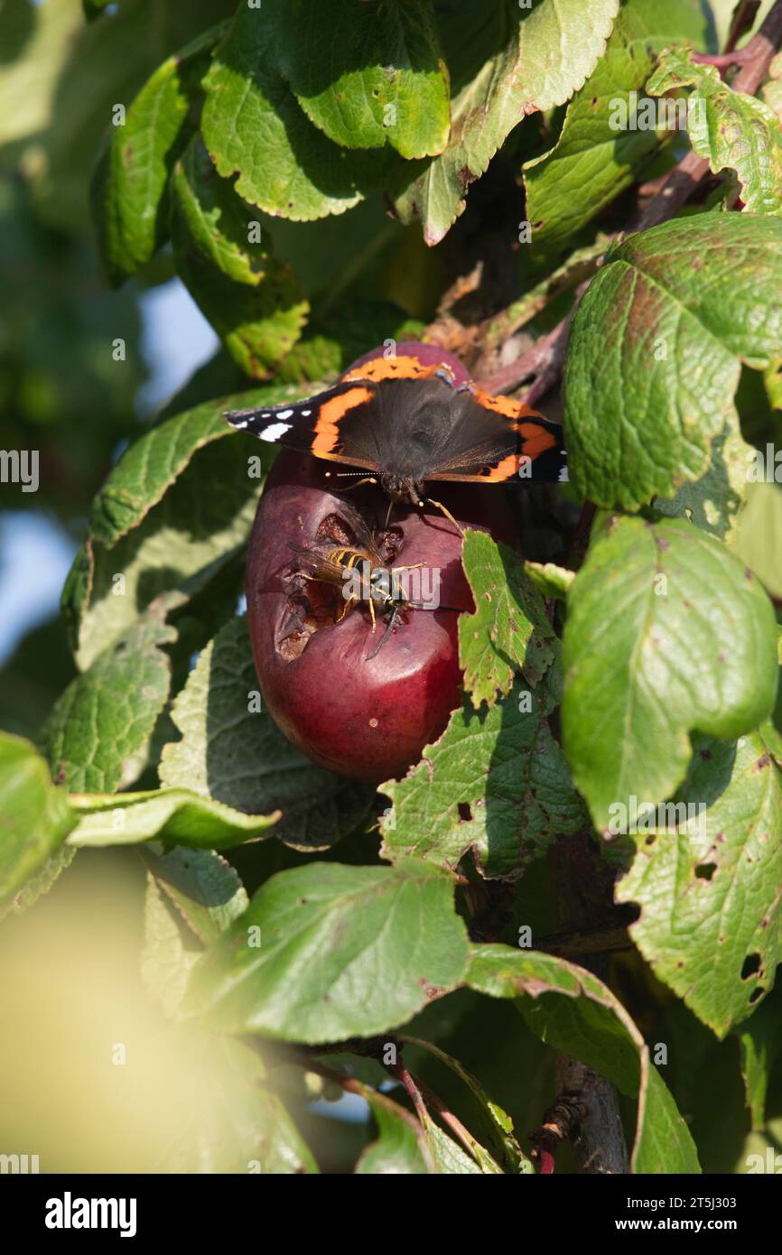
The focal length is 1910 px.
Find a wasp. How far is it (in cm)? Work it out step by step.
Position in the image: (359, 575)
Opposite edges: (319, 541), (401, 613)
Size in pixels = √((401 − 319)² + (613 − 541)²) = 109 px
True size ≈ 1.4 cm
Distance = focal length × true size / size in pixels = 1910 × 1.4 / 109 = 24.5 cm
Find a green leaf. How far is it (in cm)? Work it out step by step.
Position in the image: (163, 522)
Opposite edges: (73, 647), (274, 386)
Size in pixels = √((274 − 73)² + (647 − 386)²) = 329 px
True size ≈ 5.1 cm
Distance = focal length × true size / size in pixels = 1910 × 5.1 / 329 = 29.6 cm
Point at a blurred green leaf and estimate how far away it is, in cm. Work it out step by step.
Position in the image: (231, 267)
Opposite edges: (181, 160), (276, 363)
Size in pixels = √((276 − 181)² + (363 − 160)²) = 224 px
True size ≈ 3.3 cm
Distance = focal length × true size / size in pixels = 1910 × 3.3 / 224 = 28.1 cm
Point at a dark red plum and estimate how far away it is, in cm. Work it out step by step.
Position in the image: (338, 654)
Opposite edges: (353, 775), (398, 345)
Size in pixels = √((398 − 353)² + (775 − 345)²) = 432 px
True size ≈ 5.4 cm
Distance = focal length × true size / size in pixels = 1910 × 5.4 / 432 = 23.9 cm
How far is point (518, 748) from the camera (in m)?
0.240
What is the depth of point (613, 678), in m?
0.206
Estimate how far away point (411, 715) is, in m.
0.236
